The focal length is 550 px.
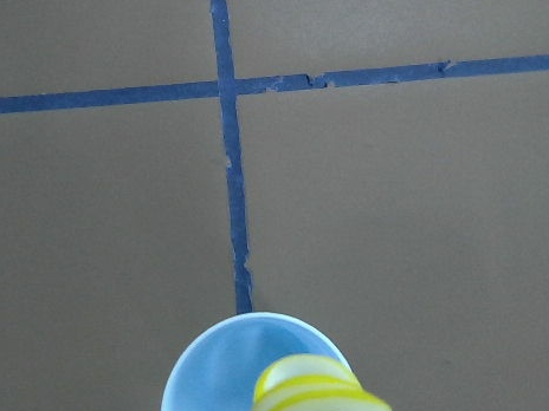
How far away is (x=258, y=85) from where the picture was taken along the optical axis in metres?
0.32

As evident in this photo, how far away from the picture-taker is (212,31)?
12.62 inches

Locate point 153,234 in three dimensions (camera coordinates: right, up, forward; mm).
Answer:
(-67, -16, 304)

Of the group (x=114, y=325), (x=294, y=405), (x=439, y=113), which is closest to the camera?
(x=294, y=405)

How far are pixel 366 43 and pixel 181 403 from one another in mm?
223

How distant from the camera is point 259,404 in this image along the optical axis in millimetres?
154

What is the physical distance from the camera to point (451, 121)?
1.051 feet

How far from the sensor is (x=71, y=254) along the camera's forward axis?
30.0 centimetres

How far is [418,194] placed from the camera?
0.31 metres

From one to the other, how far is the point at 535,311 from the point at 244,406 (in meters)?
0.17

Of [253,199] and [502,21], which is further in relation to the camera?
[502,21]

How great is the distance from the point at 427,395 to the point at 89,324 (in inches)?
7.29

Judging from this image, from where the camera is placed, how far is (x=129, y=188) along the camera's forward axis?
306mm

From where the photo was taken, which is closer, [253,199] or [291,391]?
[291,391]

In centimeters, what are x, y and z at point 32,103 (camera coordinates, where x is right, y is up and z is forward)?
(-13.9, 5.9, 31.0)

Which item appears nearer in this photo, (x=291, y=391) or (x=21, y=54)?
(x=291, y=391)

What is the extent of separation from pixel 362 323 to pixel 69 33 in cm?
23.7

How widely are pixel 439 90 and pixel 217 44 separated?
5.30 inches

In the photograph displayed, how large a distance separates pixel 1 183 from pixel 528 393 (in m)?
0.31

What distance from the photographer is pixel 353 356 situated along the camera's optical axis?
0.30 meters

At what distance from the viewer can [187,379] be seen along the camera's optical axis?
9.23 inches

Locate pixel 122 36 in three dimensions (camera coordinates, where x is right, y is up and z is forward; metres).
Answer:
(-0.090, 0.100, 0.317)

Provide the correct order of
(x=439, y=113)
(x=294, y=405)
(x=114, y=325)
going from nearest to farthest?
1. (x=294, y=405)
2. (x=114, y=325)
3. (x=439, y=113)
